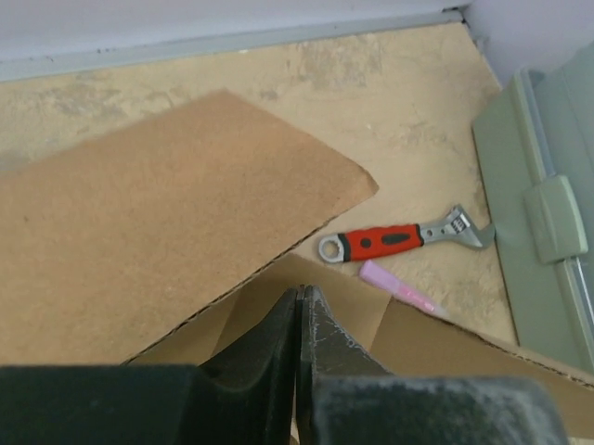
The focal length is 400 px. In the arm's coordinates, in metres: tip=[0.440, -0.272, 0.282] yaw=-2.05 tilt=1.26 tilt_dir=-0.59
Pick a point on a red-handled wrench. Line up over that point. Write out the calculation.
Red-handled wrench: at (378, 241)
Where the gripper would land: (221, 353)
Error right in the picture ~ 0.163 m
Error up in the picture ~ 0.129 m
Picture right, in the arm's axes = (cos(yaw), sin(yaw)) = (cos(-2.05), sin(-2.05)) = (-0.461, -0.887)
Picture up, in the arm's axes = (-sin(yaw), cos(yaw)) = (0.887, -0.461)
Move = error right * picture right + error up * picture up = 0.163 * (-0.461, -0.887) + 0.129 * (0.887, -0.461) = (0.039, -0.204) m
Goal = tip + move = (0.440, -0.272) + (0.039, -0.204) = (0.479, -0.476) m
Distance to move = sqrt(0.039**2 + (-0.204)**2) = 0.208 m
Lined up before the move (within 0.02 m)? 0.208 >= 0.02, so no
